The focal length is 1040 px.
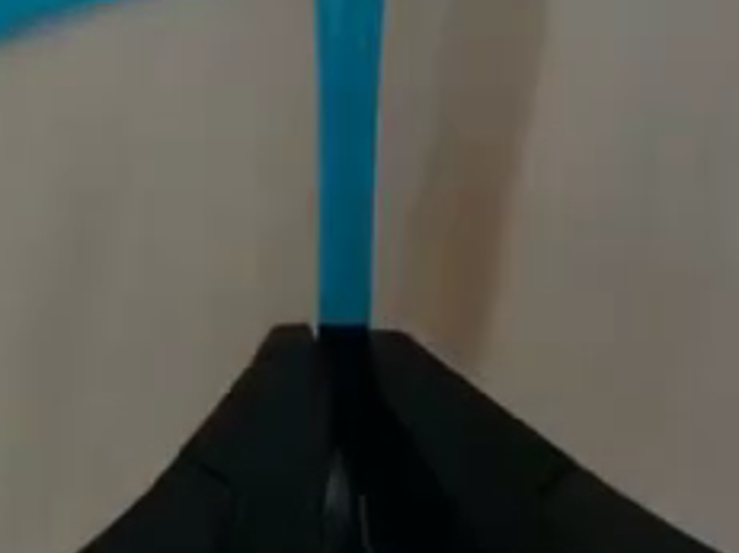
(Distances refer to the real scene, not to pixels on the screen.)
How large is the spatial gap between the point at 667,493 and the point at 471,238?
0.048 meters

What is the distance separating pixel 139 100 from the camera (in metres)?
0.162

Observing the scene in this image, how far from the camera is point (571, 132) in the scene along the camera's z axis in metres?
0.159

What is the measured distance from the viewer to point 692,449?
0.162 meters

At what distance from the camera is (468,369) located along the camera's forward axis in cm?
16.2

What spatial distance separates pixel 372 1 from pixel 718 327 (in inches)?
3.48

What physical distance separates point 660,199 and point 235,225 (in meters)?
0.065

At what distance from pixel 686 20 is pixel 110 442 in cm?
11.0

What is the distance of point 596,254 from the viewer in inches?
6.31

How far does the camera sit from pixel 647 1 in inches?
6.20

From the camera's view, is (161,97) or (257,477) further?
(161,97)

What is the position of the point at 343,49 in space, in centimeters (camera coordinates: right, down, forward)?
(-0.3, -2.1, 9.6)

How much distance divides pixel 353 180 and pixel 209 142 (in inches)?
2.72

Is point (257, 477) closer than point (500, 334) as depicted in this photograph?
Yes

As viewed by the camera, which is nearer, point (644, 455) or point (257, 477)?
point (257, 477)

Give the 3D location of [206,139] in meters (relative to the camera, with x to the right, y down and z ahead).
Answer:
(-0.026, -0.022, 0.162)

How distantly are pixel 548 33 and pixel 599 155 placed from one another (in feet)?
0.065

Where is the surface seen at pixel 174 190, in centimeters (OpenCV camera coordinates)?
(-3.1, -1.4, 16.2)

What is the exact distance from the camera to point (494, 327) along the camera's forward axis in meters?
0.162

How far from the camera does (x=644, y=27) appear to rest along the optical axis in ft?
0.517

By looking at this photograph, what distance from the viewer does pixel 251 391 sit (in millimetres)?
89
